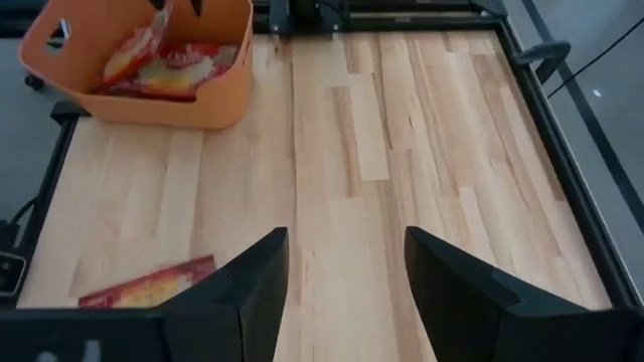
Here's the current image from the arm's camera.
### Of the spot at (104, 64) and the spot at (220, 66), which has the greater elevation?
the spot at (220, 66)

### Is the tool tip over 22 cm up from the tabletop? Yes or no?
yes

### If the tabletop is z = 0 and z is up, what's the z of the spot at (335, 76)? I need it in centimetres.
0.0 cm

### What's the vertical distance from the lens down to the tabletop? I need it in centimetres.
41.9 cm

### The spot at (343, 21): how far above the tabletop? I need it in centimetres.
2.0 cm

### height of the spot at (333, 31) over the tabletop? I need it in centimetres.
1.8 cm

